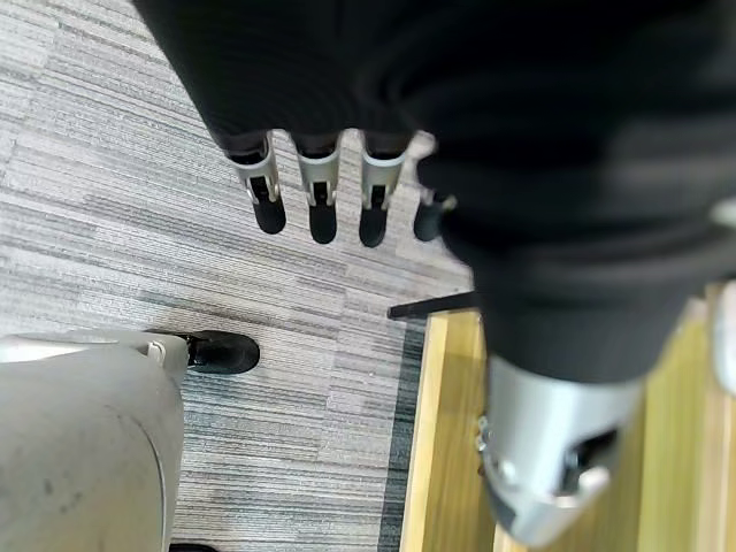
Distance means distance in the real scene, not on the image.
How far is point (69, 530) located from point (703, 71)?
156 mm

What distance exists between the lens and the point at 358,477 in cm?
61.9

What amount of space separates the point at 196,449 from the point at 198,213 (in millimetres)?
355

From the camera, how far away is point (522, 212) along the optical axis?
0.149 ft

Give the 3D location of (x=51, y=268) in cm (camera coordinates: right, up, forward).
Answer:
(-43.8, 4.1, 48.4)

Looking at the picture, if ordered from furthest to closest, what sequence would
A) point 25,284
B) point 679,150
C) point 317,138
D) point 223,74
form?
point 25,284
point 317,138
point 223,74
point 679,150

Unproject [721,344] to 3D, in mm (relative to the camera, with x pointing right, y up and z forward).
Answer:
(236, -31, 243)

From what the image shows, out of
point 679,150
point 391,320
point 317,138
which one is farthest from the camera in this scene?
point 391,320

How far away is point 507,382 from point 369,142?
7.4 cm

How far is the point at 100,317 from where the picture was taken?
0.501 m

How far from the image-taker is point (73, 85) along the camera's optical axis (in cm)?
50.6

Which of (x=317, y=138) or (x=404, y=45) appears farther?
(x=317, y=138)

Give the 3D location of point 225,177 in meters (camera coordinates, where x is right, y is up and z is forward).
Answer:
(-0.239, 0.193, 0.574)

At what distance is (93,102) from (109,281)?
0.853 ft

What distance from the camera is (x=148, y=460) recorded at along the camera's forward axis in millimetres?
148

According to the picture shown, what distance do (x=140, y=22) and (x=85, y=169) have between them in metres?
0.250

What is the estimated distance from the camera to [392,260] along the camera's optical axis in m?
0.673

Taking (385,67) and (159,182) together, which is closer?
(385,67)

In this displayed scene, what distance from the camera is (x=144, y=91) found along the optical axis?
0.540m

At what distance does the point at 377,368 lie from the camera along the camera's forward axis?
0.646 meters

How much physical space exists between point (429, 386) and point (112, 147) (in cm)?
59.2

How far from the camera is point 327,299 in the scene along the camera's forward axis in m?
0.620
